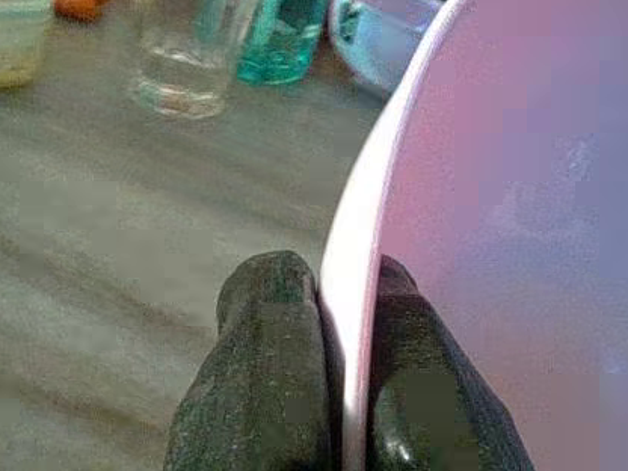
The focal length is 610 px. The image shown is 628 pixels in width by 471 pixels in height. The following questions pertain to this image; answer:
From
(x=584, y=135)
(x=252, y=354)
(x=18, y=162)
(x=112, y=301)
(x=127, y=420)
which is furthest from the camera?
(x=18, y=162)

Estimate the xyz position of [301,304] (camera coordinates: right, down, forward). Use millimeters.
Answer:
(-2, 8, 73)

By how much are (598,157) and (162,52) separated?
24.4 cm

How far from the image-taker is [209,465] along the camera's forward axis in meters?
0.055

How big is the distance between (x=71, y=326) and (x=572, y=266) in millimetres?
145

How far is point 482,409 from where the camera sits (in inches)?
2.47

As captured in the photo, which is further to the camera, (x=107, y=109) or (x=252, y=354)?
(x=107, y=109)

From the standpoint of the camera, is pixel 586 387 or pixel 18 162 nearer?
pixel 586 387

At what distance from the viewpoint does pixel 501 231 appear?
0.460ft

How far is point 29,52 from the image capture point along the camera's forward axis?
0.957 ft

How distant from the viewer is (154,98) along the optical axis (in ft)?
1.090

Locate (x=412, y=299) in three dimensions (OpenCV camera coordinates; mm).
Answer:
(12, 8, 74)

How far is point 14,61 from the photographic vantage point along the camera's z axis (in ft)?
0.937

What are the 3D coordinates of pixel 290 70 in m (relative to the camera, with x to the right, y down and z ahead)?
(-0.017, -0.112, 0.419)

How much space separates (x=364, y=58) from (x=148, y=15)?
17.8 cm

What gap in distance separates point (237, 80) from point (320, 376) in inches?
14.31

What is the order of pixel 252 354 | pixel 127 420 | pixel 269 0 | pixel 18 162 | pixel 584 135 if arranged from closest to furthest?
pixel 252 354 < pixel 584 135 < pixel 127 420 < pixel 18 162 < pixel 269 0

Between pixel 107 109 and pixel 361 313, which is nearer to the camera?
pixel 361 313

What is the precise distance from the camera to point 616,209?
14.6 centimetres

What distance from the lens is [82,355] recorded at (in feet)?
0.593

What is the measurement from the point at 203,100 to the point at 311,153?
0.223ft

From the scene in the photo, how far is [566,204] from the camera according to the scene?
14.3 cm
